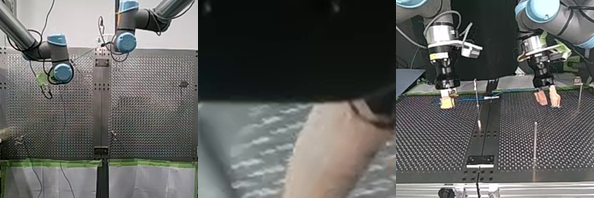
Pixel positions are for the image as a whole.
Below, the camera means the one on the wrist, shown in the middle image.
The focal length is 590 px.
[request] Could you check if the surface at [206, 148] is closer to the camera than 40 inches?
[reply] Yep.
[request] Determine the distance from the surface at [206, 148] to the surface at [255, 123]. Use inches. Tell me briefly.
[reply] Close to 1.6 inches.
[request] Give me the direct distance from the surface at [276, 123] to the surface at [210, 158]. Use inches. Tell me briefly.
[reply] 2.2 inches
